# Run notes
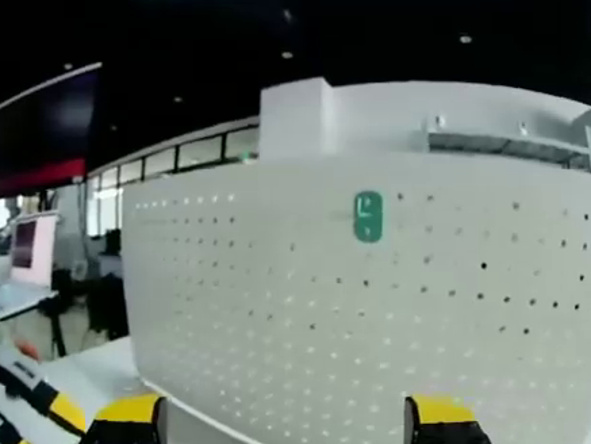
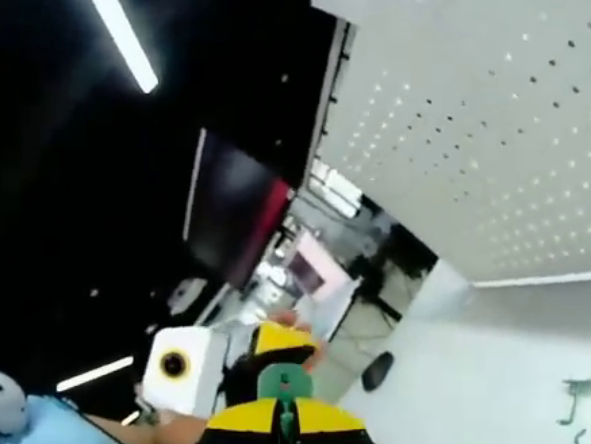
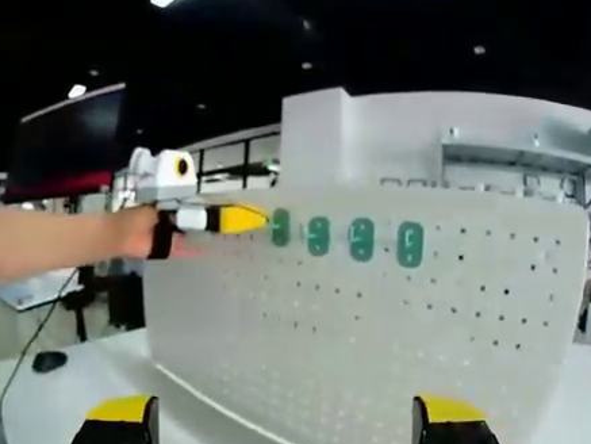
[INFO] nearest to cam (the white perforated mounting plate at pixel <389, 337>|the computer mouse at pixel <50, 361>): the white perforated mounting plate
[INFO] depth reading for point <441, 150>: 1.91 metres
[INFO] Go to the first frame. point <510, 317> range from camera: 0.18 metres
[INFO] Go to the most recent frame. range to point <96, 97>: 0.69 metres
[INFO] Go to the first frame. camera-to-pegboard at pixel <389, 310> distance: 0.23 metres
